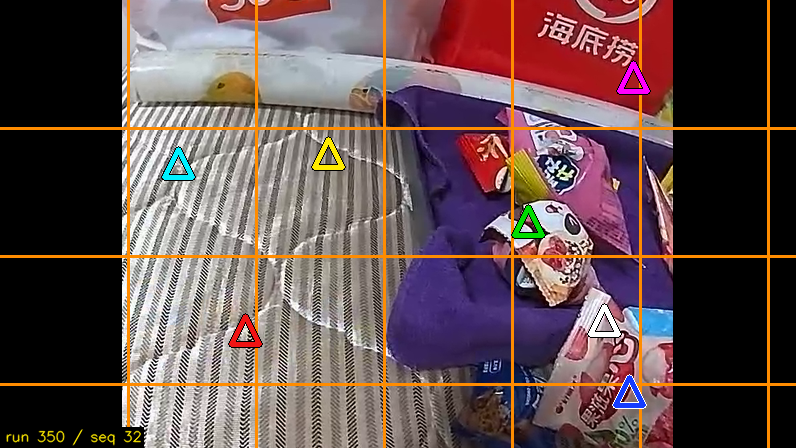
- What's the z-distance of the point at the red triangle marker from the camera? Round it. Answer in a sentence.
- The depth is 23 cm.
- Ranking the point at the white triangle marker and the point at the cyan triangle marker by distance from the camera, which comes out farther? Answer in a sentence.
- The point at the cyan triangle marker is further away.
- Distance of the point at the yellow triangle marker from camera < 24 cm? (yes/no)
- no
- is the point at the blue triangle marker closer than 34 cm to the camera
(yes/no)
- yes
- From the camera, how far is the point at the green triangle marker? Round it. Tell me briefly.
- Estimated at 24 cm.
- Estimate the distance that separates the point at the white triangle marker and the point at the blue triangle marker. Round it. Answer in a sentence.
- They're about 4 cm apart.
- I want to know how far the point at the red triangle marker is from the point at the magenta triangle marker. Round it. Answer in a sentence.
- My estimate is 41 cm.
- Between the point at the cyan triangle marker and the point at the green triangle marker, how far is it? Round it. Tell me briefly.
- Approximately 23 cm.
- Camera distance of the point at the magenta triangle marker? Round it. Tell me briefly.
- About 43 cm from the camera.
